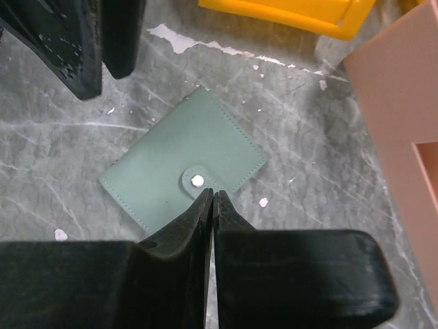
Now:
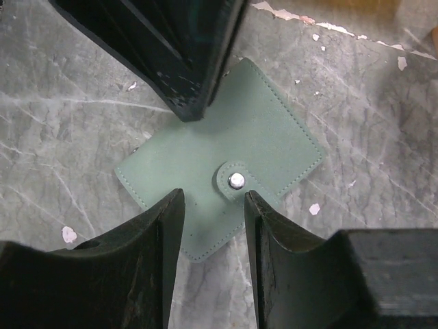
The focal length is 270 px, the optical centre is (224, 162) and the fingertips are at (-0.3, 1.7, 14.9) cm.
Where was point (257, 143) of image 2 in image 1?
[213, 151]
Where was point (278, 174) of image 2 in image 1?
[231, 175]
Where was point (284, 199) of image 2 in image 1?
[239, 195]
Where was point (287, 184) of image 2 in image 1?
[238, 182]
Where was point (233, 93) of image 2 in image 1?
[192, 113]
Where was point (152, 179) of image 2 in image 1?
[130, 185]
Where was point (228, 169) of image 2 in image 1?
[190, 173]
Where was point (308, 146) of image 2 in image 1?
[252, 152]
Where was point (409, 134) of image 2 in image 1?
[333, 139]
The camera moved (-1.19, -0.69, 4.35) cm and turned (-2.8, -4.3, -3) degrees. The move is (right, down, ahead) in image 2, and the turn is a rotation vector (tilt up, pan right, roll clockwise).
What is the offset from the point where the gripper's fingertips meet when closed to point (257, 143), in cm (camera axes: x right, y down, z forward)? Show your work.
In image 1: (213, 151)
Lens distortion: small
With the camera's turn undone = (213, 151) rotated by (2.8, 4.3, 3) degrees = (234, 138)
Shift in x = 234 - 257 = -23 px
Pixels from centre = 234 - 224 = 10 px
Depth = (focal length * move right - pixels from centre * move ahead) / shift = (270 * (-1.19) - 10 * 4.35) / (-23) = (-321.3 - 43.5) / (-23) = -364.8 / (-23) = 15.9 cm
Right of the camera = (x - centre x) * depth / focal length = (257 - 224) * 15.9 / 270 = 1.9 cm
Down from the camera = (y - centre y) * depth / focal length = (143 - 162) * 15.9 / 270 = -1.1 cm
Offset = (right, down, depth) - fingertips = (1.9, -1.1, 15.9) - (-0.3, 1.7, 14.9) = (2.2, -2.8, 1.0) cm
Is that point where the fingertips would close? no
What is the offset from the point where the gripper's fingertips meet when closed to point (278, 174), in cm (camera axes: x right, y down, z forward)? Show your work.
In image 1: (231, 175)
Lens distortion: small
With the camera's turn undone = (231, 175) rotated by (2.8, 4.3, 3) degrees = (251, 163)
Shift in x = 251 - 278 = -27 px
Pixels from centre = 251 - 224 = 27 px
Depth = (focal length * move right - pixels from centre * move ahead) / shift = (270 * (-1.19) - 27 * 4.35) / (-27) = (-321.3 - 117.45) / (-27) = -438.75 / (-27) = 16.2 cm
Right of the camera = (x - centre x) * depth / focal length = (278 - 224) * 16.2 / 270 = 3.2 cm
Down from the camera = (y - centre y) * depth / focal length = (174 - 162) * 16.2 / 270 = 0.7 cm
Offset = (right, down, depth) - fingertips = (3.2, 0.7, 16.2) - (-0.3, 1.7, 14.9) = (3.5, -1.0, 1.3) cm
Is that point where the fingertips would close? no
